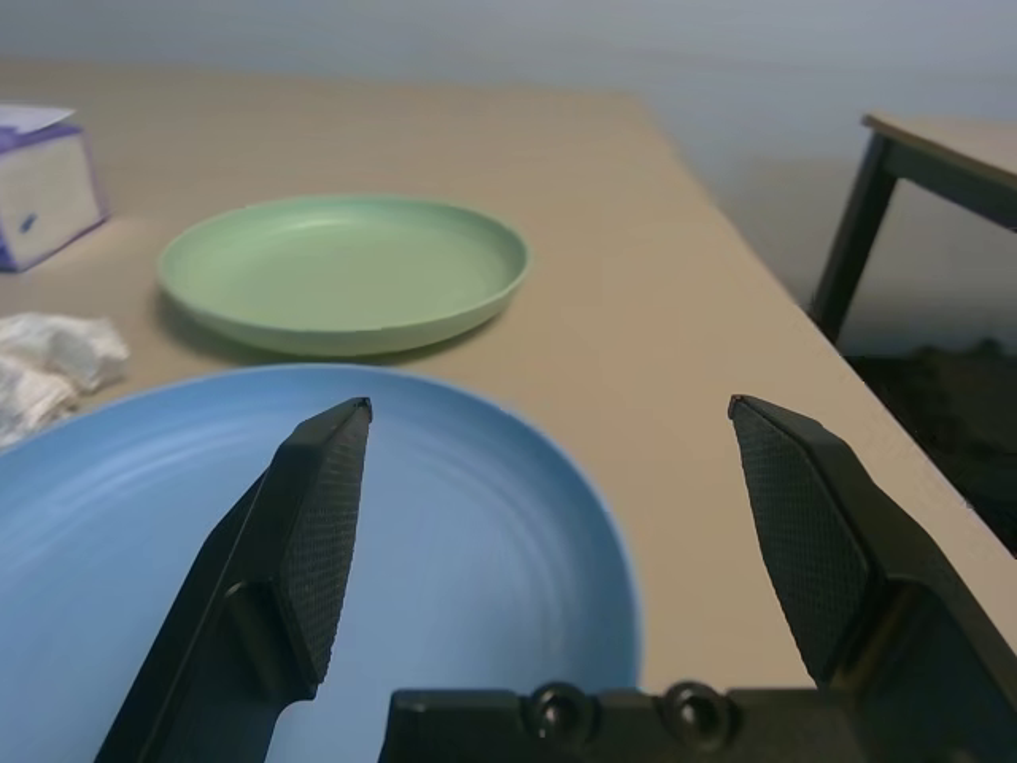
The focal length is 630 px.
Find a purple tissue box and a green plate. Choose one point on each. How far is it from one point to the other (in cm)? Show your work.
Purple tissue box: at (51, 202), depth ≈ 37.4 cm
Green plate: at (329, 277), depth ≈ 36.0 cm
Offset in the image plane ≈ 17.9 cm
Depth offset = 37.4 - 36.0 = 1.4 cm
Straight-line distance = sqrt(offset in the image plane^2 + depth offset^2) = sqrt(17.9^2 + 1.4^2) = 18.0 cm
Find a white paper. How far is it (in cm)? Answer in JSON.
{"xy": [37, 115], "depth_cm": 37.8}
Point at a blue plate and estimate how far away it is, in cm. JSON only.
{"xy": [493, 573], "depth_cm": 19.8}
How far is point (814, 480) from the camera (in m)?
0.094
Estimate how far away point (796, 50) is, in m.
1.010
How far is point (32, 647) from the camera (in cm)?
16.8
